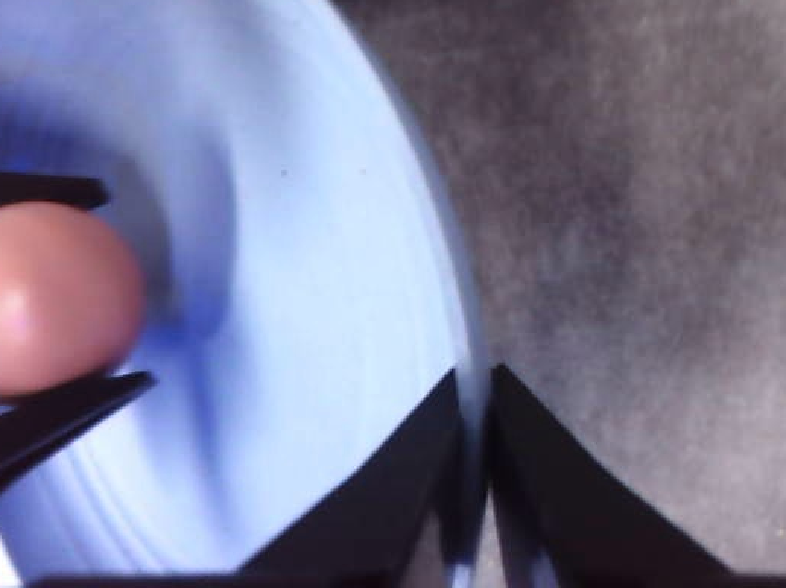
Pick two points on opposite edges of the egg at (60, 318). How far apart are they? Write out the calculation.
Physical size ≈ 4.2 cm
Edge pixels: (60, 205), (60, 383)
Size in the image = 383 - 205 = 178 px
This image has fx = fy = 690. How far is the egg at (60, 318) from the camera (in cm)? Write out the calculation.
Distance = focal length * physical size / size in the image = 690 * 4.2 / 178 = 16.3 cm
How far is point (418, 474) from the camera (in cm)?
8.3
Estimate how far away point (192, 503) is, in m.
0.177
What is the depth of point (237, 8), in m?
0.141
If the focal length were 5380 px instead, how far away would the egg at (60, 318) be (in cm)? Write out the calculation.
Distance = focal length * physical size / size in the image = 5380 * 4.2 / 178 = 126.9 cm
